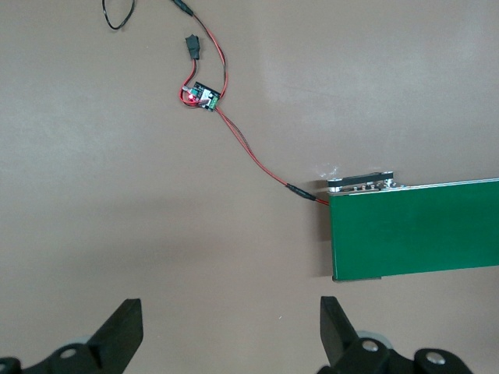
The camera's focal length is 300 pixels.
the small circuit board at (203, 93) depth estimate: 52.6 centimeters
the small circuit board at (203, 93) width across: 3.2 centimeters
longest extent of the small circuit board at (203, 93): 5.1 centimeters
